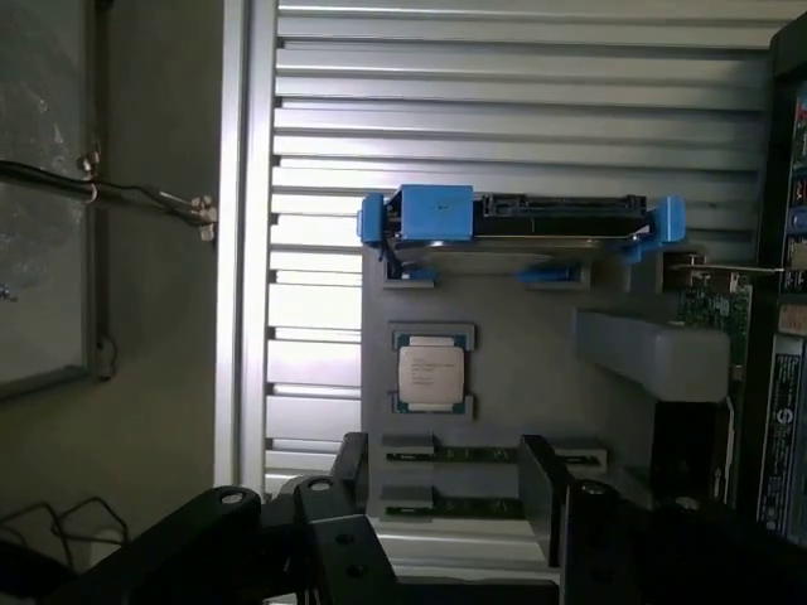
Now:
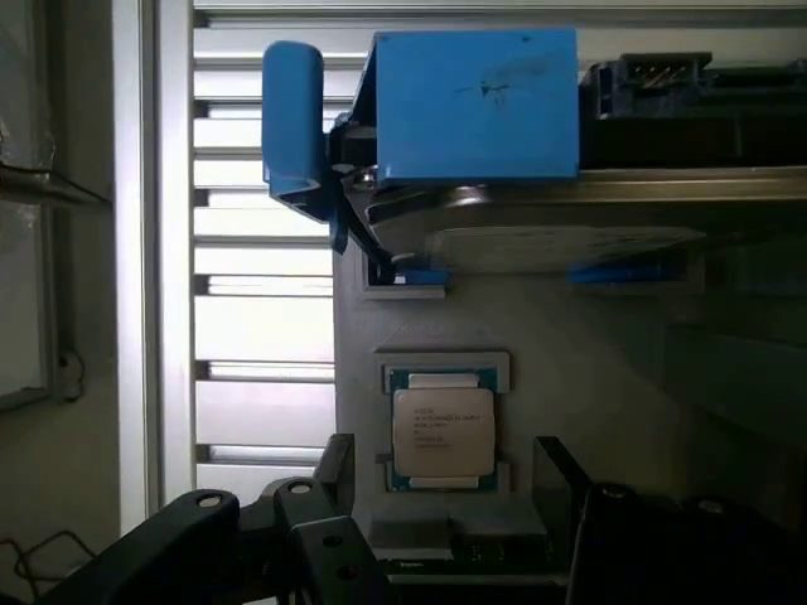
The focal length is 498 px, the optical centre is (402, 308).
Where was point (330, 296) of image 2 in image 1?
[360, 286]
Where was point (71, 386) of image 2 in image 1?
[105, 366]
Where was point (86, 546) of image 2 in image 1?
[115, 513]
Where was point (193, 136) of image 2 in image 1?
[272, 178]
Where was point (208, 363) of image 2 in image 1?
[275, 328]
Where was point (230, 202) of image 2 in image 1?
[293, 222]
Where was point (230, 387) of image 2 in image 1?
[290, 345]
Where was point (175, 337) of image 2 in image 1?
[255, 311]
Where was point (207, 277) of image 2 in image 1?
[276, 271]
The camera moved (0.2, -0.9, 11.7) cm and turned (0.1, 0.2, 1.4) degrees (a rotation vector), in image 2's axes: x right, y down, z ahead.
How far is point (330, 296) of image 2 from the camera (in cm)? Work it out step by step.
In image 1: (360, 286)
Lens distortion: small
Without the rotation = (360, 286) rotated by (-0.1, -0.2, -1.4) degrees = (358, 288)
Shift in x = 358 - 330 = 28 px
Pixels from centre = 358 - 402 = -44 px
Depth = (focal length * move right - pixels from centre * move ahead) / shift = (498 * 0.2 - (-44) * 11.7) / 28 = (99.6 - (-514.8)) / 28 = 614.4 / 28 = 21.9 cm
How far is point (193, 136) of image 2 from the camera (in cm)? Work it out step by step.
In image 1: (272, 178)
Lens distortion: small
Without the rotation = (272, 178) rotated by (-0.1, -0.2, -1.4) degrees = (267, 182)
Shift in x = 267 - 193 = 74 px
Pixels from centre = 267 - 402 = -135 px
Depth = (focal length * move right - pixels from centre * move ahead) / shift = (498 * 0.2 - (-135) * 11.7) / 74 = (99.6 - (-1579.5)) / 74 = 1679.1 / 74 = 22.7 cm
